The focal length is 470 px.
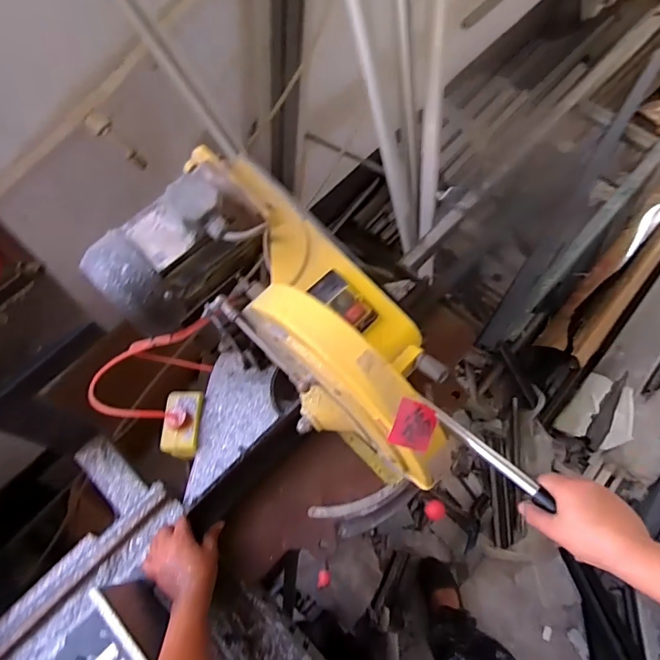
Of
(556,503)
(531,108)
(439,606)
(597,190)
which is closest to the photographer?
(556,503)

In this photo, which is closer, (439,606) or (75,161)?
(75,161)

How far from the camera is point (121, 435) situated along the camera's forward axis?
1181 millimetres

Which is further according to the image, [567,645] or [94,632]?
[567,645]

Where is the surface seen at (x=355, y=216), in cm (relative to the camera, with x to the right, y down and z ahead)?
(9.3, -40.6, 168.3)

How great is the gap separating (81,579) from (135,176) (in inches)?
27.59

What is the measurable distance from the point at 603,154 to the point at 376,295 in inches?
28.36

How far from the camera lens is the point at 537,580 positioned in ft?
4.241

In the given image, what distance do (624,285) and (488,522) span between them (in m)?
0.881

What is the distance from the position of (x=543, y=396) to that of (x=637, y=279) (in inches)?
21.09

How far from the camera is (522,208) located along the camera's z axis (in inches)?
39.14

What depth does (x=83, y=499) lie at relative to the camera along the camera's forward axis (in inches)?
49.00

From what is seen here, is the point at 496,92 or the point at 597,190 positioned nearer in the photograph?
the point at 597,190

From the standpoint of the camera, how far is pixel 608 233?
1.706 metres

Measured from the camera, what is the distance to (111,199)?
0.891m

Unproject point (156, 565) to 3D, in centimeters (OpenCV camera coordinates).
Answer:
(-24.7, 33.5, 66.9)

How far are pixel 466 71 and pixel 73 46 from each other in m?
1.615

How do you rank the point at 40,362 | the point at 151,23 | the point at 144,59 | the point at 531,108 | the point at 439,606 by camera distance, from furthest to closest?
the point at 531,108 > the point at 439,606 > the point at 144,59 > the point at 151,23 > the point at 40,362

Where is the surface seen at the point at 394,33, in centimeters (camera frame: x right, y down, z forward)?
(10.5, -48.1, 76.1)

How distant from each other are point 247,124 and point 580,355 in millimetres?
1119

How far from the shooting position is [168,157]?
916mm

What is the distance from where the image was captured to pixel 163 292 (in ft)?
1.988

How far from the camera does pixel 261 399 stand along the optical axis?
0.801 m
